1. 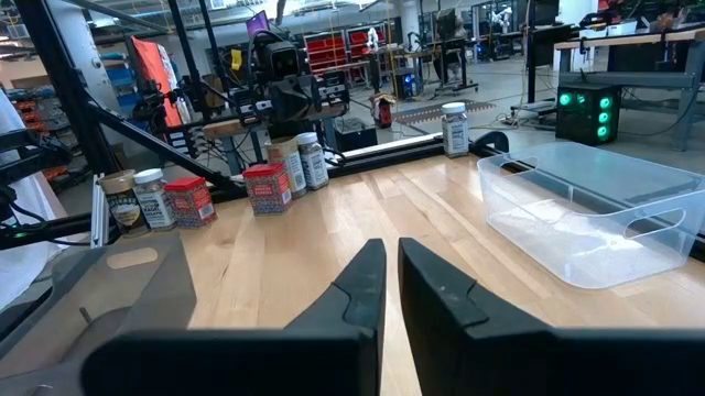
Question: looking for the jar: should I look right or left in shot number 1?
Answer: left

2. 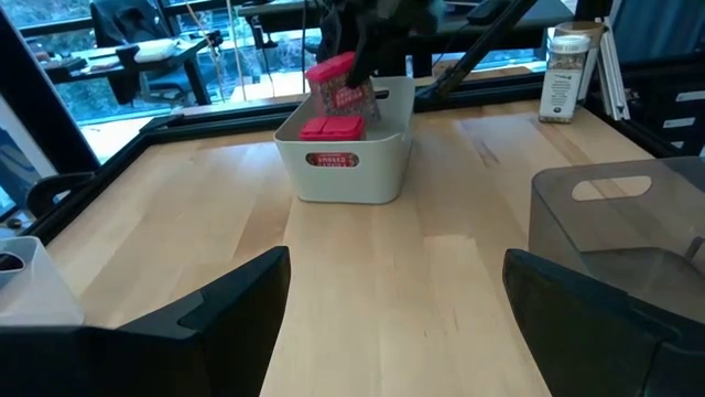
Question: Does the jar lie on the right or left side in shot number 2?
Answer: right

